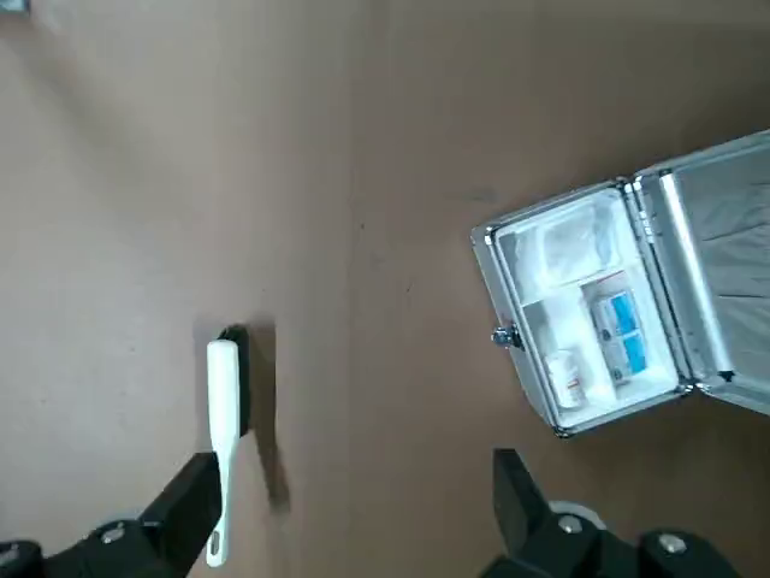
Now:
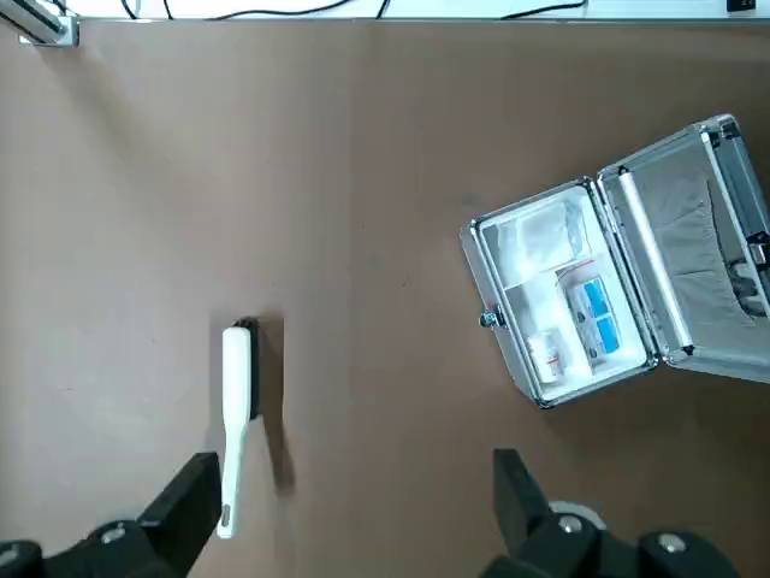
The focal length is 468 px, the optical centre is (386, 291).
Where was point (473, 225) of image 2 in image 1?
[488, 233]
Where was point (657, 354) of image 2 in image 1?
[691, 380]
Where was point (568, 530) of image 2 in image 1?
on the gripper
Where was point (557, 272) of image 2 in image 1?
[582, 286]
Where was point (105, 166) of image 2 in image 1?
[70, 155]
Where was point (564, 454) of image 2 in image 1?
[578, 472]
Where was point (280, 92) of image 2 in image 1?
[268, 69]
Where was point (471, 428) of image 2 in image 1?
[478, 444]
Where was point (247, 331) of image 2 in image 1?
[234, 344]
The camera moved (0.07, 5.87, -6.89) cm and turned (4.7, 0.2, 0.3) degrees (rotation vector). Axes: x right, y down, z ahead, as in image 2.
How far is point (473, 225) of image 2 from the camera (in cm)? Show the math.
In image 1: (488, 233)
Lens distortion: small
Corrected for the turn = (488, 233) rotated by (-4.7, -0.2, -0.3) degrees = (485, 271)
Disparity in y = 271 - 225 = 46 px
Pixels from centre = 271 - 291 = -20 px
Depth = (focal length * move down - pixels from centre * move ahead) / disparity = (468 * 5.87 - (-20) * (-6.89)) / 46 = (2747.16 - 137.8) / 46 = 2609.36 / 46 = 56.7 cm
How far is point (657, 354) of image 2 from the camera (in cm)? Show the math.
In image 1: (691, 380)
Lens distortion: small
Corrected for the turn = (691, 380) rotated by (-4.7, -0.2, -0.3) degrees = (695, 419)
Disparity in y = 419 - 354 = 65 px
Pixels from centre = 419 - 291 = 128 px
Depth = (focal length * move down - pixels from centre * move ahead) / disparity = (468 * 5.87 - 128 * (-6.89)) / 65 = (2747.16 - (-881.92)) / 65 = 3629.08 / 65 = 55.8 cm
